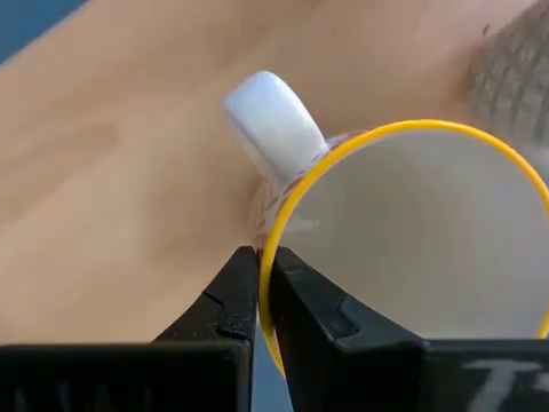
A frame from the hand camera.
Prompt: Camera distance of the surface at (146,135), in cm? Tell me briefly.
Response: Close to 19.5 cm.

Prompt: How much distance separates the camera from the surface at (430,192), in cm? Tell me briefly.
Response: Looks like 13.0 cm.

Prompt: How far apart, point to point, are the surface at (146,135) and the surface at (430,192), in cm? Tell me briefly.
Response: Just about 14.2 cm.

